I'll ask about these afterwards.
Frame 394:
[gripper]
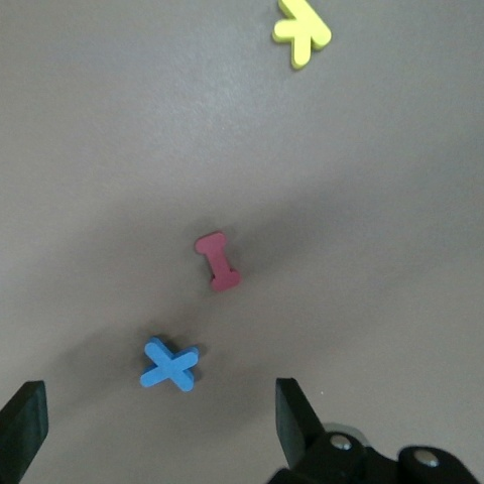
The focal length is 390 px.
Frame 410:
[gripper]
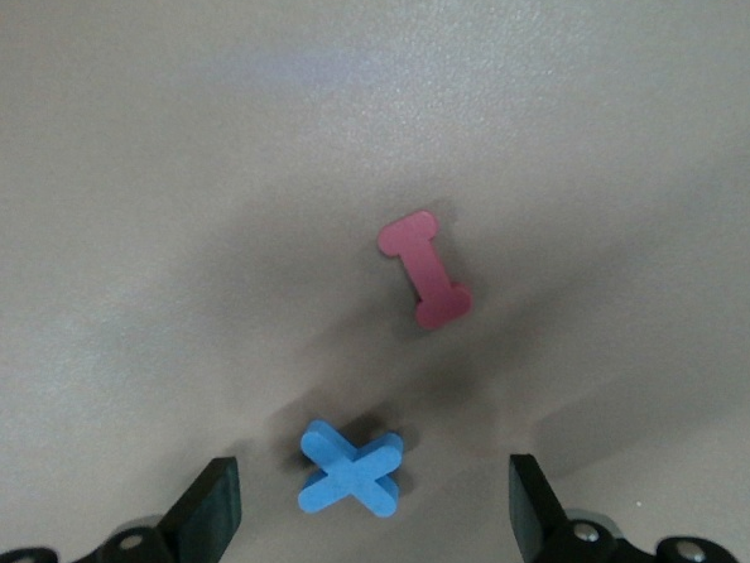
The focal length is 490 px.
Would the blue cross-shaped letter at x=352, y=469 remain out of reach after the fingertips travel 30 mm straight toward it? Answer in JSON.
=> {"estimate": false}
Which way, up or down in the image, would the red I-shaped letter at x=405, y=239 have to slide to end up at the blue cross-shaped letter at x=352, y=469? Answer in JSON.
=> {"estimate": "down"}
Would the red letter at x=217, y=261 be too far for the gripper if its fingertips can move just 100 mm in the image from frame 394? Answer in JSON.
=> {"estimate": false}
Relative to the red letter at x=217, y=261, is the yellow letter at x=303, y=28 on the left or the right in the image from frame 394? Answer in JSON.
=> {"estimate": "right"}
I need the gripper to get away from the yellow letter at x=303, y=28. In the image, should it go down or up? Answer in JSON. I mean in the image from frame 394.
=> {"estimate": "down"}
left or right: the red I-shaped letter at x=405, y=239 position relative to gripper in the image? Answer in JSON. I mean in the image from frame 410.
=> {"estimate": "right"}
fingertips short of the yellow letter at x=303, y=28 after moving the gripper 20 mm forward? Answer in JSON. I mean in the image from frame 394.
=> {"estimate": true}
